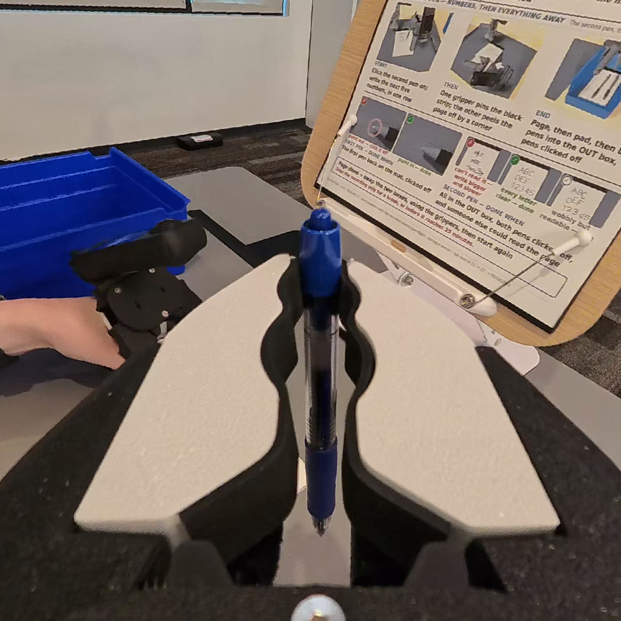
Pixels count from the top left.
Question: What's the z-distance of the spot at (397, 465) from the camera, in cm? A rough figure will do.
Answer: 7 centimeters

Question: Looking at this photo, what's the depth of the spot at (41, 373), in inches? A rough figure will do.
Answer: 18 inches

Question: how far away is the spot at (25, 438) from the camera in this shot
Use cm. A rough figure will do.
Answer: 40 centimeters

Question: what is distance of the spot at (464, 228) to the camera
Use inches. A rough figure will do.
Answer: 15 inches

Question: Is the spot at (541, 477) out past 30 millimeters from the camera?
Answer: Yes

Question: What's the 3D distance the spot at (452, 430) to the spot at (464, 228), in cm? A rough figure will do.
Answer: 33 centimeters

